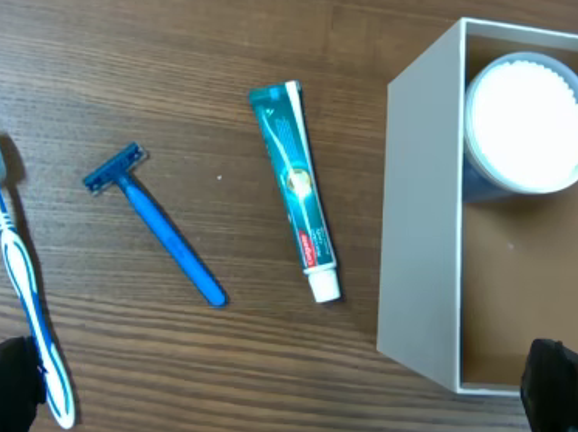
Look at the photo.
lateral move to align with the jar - 139 mm to the right
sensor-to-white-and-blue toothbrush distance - 291 mm
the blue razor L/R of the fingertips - left
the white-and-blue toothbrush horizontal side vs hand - left
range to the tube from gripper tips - 223 mm
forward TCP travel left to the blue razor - 189 mm
